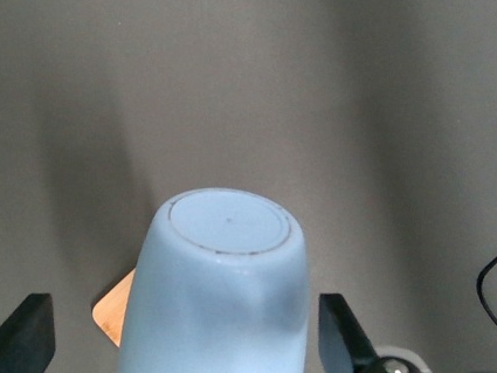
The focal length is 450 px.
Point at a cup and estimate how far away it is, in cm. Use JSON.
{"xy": [215, 329], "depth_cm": 14.1}
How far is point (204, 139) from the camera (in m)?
0.48
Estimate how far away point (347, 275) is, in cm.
47.9
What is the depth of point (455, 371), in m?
0.47
